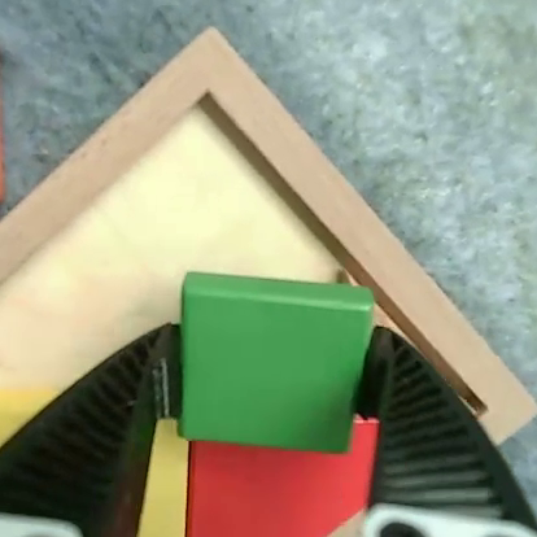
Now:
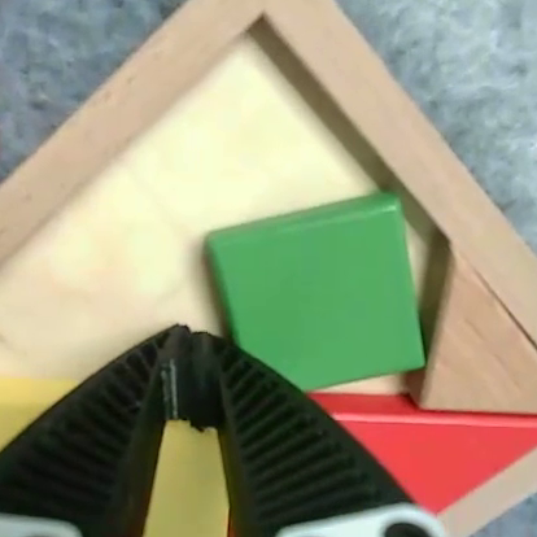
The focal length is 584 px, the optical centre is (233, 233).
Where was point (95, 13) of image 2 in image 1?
[89, 88]
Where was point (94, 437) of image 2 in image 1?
on the gripper
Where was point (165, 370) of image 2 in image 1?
on the gripper
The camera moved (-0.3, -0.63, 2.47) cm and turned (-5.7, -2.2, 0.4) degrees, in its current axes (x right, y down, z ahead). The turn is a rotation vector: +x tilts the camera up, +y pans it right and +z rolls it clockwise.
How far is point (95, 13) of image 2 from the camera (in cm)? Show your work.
Same point in image 1: (89, 88)
Lens distortion: small
Without the rotation = (89, 88) rotated by (5.7, 2.2, -0.4) degrees = (107, 27)
Disparity in y = 27 - 13 = 14 px
Pixels from centre = 27 - 233 = -206 px
Depth = (focal length · move down - pixels from centre · move ahead) / disparity = (584 · (-0.63) - (-206) · 2.47) / 14 = (-367.92 - (-508.82)) / 14 = 140.9 / 14 = 10.1 cm
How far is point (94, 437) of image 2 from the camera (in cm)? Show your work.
Same point in image 1: it moves with the camera, so can't triangulate
Depth by eye ≈ 8.9 cm
